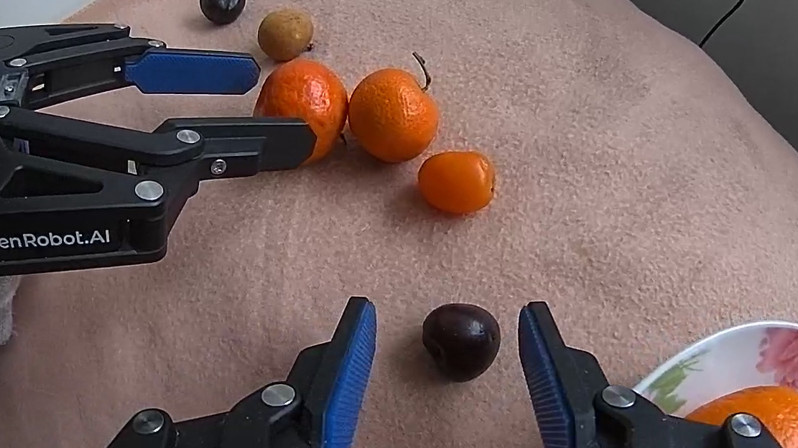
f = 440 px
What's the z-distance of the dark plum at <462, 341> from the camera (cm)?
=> 12.7 cm.
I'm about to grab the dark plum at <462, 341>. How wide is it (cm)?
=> 2.3 cm.
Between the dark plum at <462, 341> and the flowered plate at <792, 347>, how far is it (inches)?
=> 4.8 in.
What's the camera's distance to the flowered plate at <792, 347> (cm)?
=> 11.6 cm.
